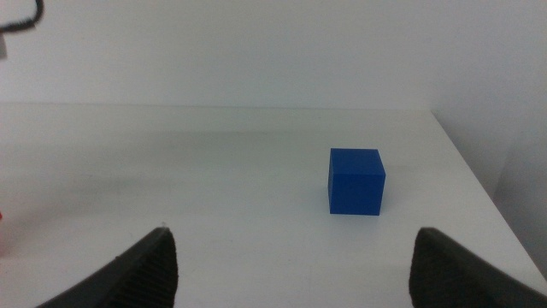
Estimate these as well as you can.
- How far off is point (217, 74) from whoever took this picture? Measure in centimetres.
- The camera is 62.4 centimetres from point (217, 74).
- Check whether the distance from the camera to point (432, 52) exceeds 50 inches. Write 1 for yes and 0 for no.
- 0
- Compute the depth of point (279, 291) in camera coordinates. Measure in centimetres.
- It's roughly 31.6 centimetres from the lens.
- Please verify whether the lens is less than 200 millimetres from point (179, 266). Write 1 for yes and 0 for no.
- 0
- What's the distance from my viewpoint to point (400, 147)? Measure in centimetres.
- The camera is 52.6 centimetres from point (400, 147).
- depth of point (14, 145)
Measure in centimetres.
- The camera is 51.4 centimetres from point (14, 145).
